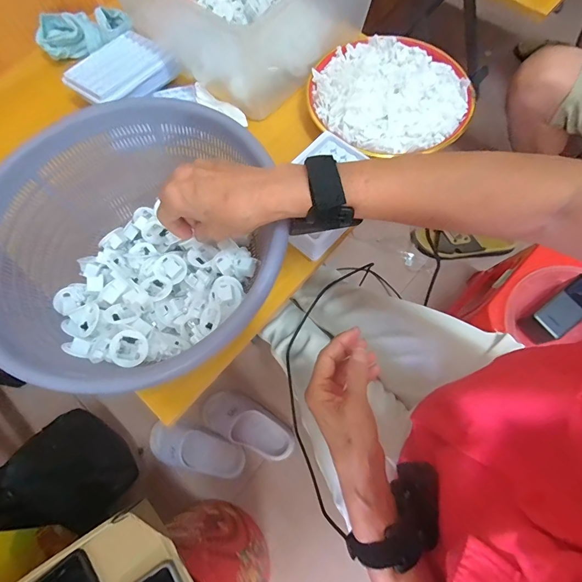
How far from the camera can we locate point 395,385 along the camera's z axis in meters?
0.518

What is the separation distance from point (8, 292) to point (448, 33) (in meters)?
1.135

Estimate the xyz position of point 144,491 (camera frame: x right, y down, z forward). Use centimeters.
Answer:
(-33.5, 45.6, 78.8)

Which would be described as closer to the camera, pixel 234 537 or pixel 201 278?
pixel 201 278

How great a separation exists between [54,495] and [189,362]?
1.629 ft

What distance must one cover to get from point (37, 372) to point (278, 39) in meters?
0.516

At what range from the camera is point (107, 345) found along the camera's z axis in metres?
0.311

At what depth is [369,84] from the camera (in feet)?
1.513

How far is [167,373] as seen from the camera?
0.272 m

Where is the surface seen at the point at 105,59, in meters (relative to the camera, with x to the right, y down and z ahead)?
(-0.258, -0.321, 0.479)

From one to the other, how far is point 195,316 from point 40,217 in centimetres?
20.7

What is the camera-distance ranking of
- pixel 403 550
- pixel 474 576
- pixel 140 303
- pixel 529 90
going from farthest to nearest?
pixel 529 90
pixel 140 303
pixel 403 550
pixel 474 576

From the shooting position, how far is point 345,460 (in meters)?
0.286

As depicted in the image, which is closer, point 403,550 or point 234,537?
point 403,550

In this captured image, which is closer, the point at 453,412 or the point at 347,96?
the point at 453,412

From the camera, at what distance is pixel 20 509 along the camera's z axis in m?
0.521

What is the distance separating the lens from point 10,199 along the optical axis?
0.340m

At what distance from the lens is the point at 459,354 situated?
467 mm

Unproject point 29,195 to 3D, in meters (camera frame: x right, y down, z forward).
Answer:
(-0.271, -0.099, 0.359)

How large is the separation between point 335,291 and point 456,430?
0.298m

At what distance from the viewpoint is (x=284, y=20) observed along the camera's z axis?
0.498 m

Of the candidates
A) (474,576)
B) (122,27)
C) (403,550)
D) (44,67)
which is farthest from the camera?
(44,67)

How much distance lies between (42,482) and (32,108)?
609 millimetres
